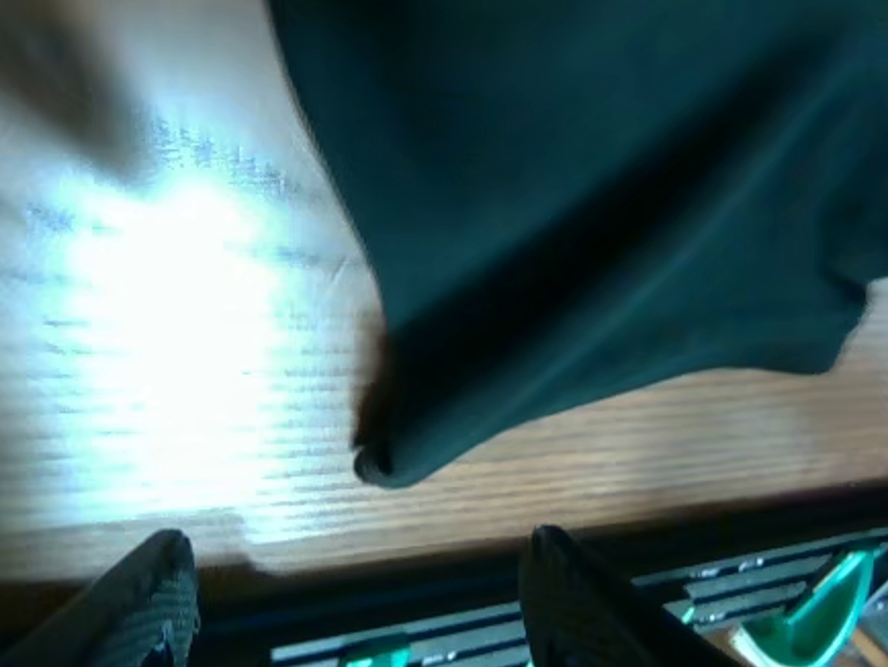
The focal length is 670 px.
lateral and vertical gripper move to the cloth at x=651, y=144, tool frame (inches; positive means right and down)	(2.7, -1.7)
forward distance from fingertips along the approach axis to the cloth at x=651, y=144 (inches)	3.4
